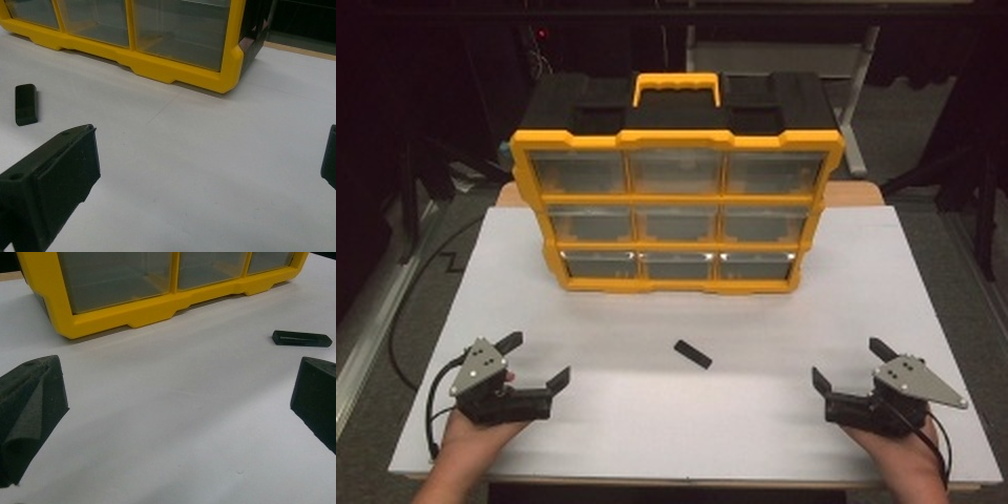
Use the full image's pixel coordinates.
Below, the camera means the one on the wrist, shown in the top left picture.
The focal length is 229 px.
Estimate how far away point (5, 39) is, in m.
0.355
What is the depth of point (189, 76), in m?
0.251
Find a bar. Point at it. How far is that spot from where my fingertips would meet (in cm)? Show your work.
Where the fingertips would meet: at (208, 143), depth: about 11.2 cm
Bar: at (26, 104), depth: about 21.1 cm
Ahead = object depth - fingertip depth = 21.1 - 11.2 = 9.9 cm
Right of the fingertips: about -16.1 cm
Down from the fingertips: about -2.9 cm
Straight-line distance = sqrt(ahead^2 + right^2 + down^2) = sqrt(9.9^2 + (-16.1)^2 + (-2.9)^2) = 19.1 cm
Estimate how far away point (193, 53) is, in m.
0.248
